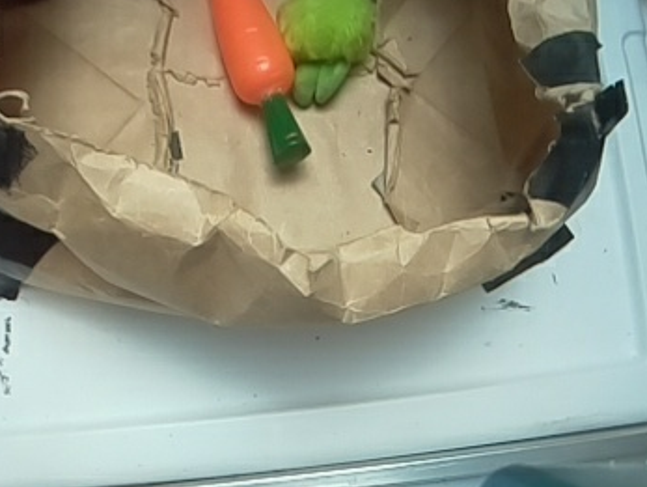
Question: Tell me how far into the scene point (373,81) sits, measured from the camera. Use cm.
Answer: 31.2

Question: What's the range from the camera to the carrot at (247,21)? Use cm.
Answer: 28.8

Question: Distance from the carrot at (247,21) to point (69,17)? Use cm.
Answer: 8.9

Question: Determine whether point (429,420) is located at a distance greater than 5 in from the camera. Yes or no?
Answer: Yes

